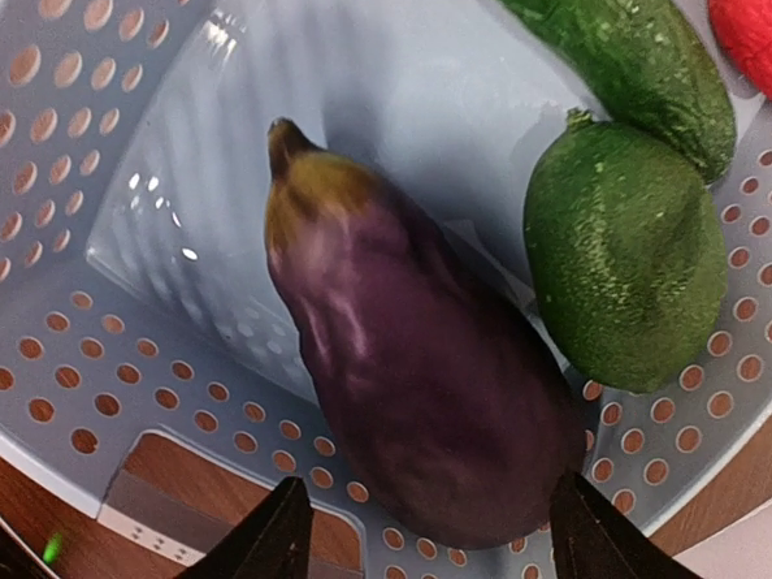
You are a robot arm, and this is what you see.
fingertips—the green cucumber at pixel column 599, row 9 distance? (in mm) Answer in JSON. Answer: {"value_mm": 131}
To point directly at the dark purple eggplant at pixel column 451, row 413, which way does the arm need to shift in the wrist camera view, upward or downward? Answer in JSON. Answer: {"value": "up"}
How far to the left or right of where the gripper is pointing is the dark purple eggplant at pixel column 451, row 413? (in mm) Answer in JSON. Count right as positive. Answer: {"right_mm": 5}
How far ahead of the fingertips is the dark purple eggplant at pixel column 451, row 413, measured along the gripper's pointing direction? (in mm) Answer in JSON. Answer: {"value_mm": 17}
